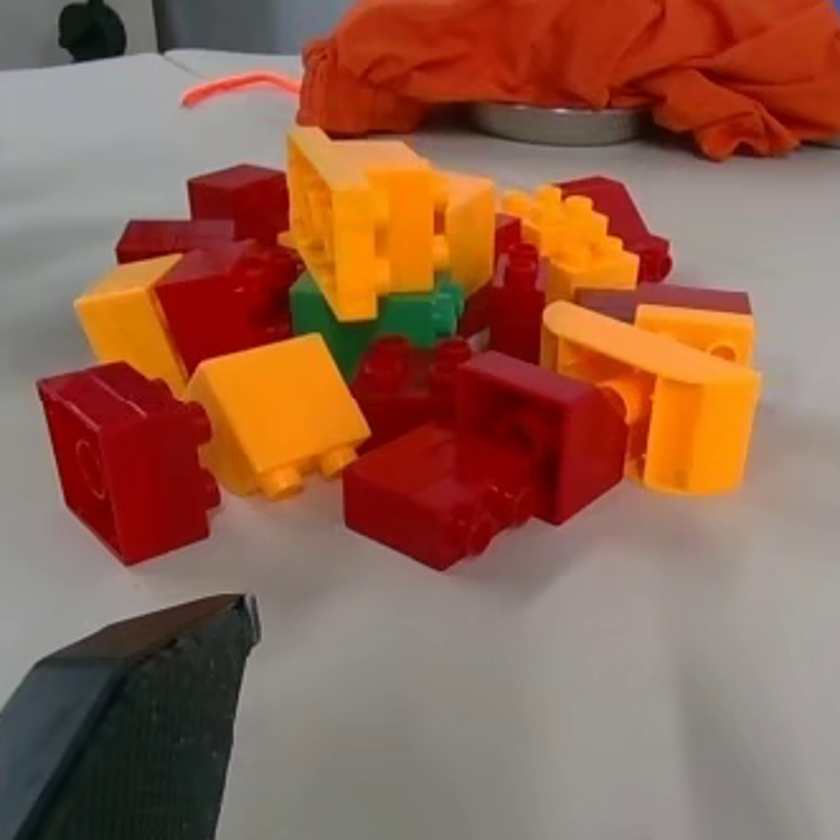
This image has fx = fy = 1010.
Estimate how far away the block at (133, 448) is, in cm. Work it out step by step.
True span ~ 4.1 cm
Endpoints: (112, 364), (160, 554)
Apparent span = sqrt((160 - 112)**2 + (554 - 364)**2) = 196 px
Depth = focal length * true span / apparent span = 1010 * 4.1 / 196 = 21.1 cm
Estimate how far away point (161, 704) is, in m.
0.08
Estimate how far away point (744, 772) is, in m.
0.17
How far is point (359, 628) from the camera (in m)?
0.20
